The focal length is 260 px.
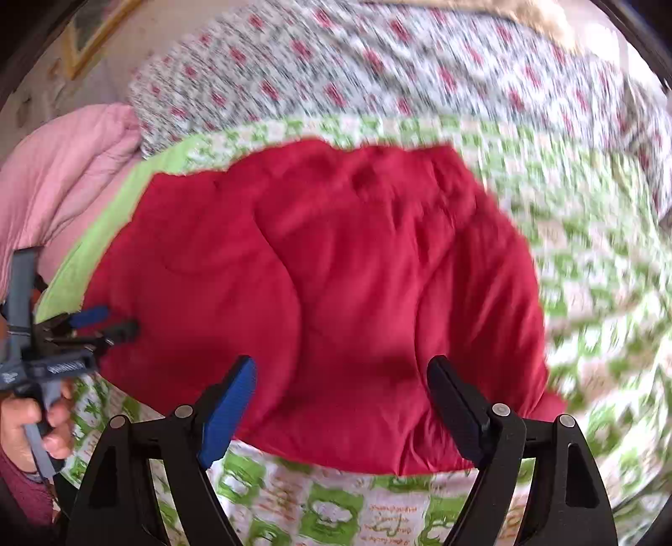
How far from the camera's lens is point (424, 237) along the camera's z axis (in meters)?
0.159

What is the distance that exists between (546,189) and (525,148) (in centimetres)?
11.2

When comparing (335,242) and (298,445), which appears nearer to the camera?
(298,445)

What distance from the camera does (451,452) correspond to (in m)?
0.100

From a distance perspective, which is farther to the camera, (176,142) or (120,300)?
(176,142)

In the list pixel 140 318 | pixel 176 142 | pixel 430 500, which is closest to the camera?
pixel 430 500

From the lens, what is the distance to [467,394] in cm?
7.6

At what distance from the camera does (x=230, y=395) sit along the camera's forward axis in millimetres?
82

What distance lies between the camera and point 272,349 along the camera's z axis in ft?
0.439

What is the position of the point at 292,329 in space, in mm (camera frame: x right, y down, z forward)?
(-26, 23, 138)

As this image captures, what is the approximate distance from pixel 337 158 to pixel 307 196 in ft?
0.206

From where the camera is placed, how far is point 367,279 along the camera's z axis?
142mm

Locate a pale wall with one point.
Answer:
(121, 54)

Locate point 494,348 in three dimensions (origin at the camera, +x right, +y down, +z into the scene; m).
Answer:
(0.077, 0.030, 0.110)

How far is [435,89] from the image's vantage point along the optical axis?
0.361 m

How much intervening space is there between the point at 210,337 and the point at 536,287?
0.199 m

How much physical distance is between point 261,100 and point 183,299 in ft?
1.699

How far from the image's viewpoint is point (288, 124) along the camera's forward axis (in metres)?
0.463
